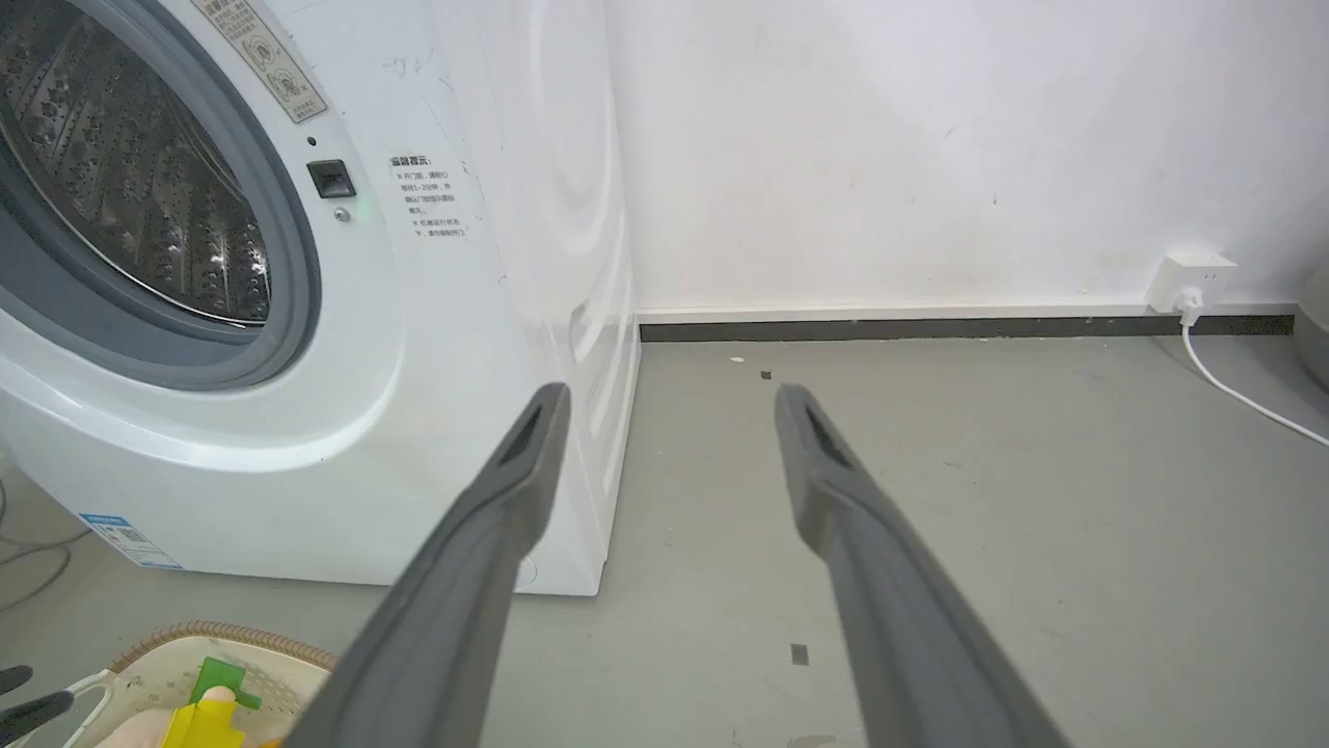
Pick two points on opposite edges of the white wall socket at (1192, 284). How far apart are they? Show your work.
Physical size ≈ 10.4 cm
Edges: (1160, 266), (1216, 298)
Apparent size = √((1216 - 1160)² + (298 - 266)²) = 64 px
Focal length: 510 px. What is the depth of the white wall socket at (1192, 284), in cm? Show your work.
Distance from the camera = focal length · physical size / apparent size = 510 · 10.4 / 64 = 82.9 cm
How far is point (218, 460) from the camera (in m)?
0.468
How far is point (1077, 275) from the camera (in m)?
0.830
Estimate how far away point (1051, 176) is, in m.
0.740
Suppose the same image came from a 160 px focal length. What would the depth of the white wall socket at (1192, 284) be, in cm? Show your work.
Distance from the camera = focal length · physical size / apparent size = 160 · 10.4 / 64 = 26.0 cm
